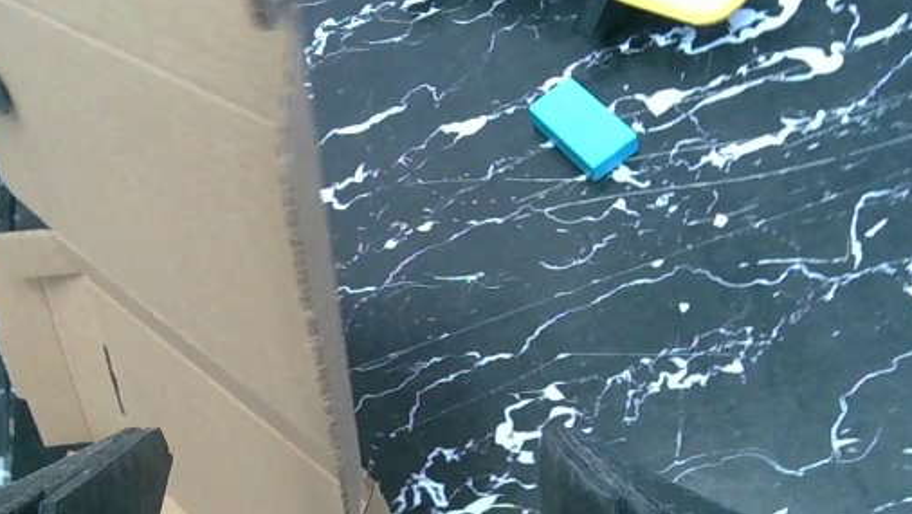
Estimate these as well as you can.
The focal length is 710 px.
Determine if the end effector, advanced 4 centimetres along its pointing direction, would still be short of the box seen at (173, 302). (Y/N)
=> Y
Compute the lateral displacement of the small blue block seen at (570, 116) from the center of the fingertips. (Unit: centimetres) Digits only. Count right as positive.
=> 11.2
Sighting down the gripper, is the box seen at (173, 302) within 5 centimetres of that line? (Y/N)
=> N
Give me the depth of the small blue block seen at (570, 116). (Unit: centimetres) Digits only.
=> 38.0
